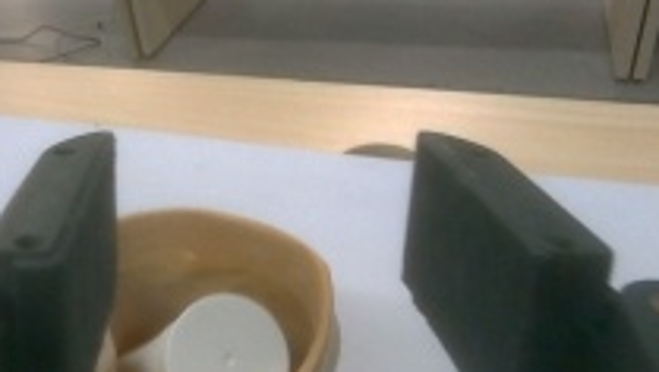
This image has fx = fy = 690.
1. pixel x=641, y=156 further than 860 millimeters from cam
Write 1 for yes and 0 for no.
0
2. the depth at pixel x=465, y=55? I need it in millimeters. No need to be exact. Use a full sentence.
The camera is separated from pixel x=465, y=55 by 1803 millimeters.
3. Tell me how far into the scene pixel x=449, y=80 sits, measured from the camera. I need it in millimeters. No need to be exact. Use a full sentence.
Pixel x=449, y=80 is at a depth of 1706 millimeters.
